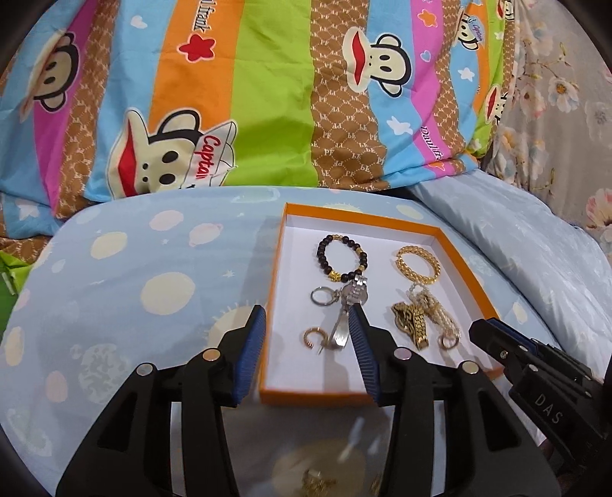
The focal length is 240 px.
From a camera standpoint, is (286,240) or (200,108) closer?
(286,240)

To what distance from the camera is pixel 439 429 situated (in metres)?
0.106

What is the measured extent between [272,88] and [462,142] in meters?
0.544

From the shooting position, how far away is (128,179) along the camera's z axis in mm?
266

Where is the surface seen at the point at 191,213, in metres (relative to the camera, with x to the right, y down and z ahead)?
(-0.141, -0.044, 0.265)

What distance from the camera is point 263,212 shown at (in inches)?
11.34

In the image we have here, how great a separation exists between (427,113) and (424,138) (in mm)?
67

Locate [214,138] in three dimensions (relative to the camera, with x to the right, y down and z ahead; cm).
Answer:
(-14.0, -16.8, 31.3)

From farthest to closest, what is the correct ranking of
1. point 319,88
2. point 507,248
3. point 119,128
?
point 319,88, point 507,248, point 119,128

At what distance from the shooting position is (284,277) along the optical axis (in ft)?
0.682

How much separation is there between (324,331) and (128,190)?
1.107 ft

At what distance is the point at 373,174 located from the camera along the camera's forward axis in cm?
40.1

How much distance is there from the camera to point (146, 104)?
237 millimetres

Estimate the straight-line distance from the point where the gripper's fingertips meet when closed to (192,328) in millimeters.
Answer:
88

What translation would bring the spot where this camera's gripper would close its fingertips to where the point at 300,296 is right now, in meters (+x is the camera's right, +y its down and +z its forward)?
(-0.004, 0.005, 0.064)

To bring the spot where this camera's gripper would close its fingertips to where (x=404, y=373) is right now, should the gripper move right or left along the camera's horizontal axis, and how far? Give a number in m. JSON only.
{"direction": "right", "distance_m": 0.034}

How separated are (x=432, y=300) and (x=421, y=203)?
296mm

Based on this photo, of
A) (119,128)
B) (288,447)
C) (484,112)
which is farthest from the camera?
(484,112)

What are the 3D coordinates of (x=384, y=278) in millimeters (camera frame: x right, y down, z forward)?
(79, 30, 227)

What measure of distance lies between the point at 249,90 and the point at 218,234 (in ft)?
0.829

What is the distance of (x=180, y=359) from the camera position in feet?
0.425

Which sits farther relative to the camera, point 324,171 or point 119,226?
point 324,171

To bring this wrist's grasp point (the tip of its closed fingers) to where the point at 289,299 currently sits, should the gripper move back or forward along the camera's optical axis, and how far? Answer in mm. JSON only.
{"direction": "forward", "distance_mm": 59}

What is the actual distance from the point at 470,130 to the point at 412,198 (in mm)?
425

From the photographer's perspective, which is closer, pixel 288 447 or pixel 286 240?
pixel 288 447

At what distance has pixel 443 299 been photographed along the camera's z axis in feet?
0.697

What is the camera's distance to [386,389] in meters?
0.063
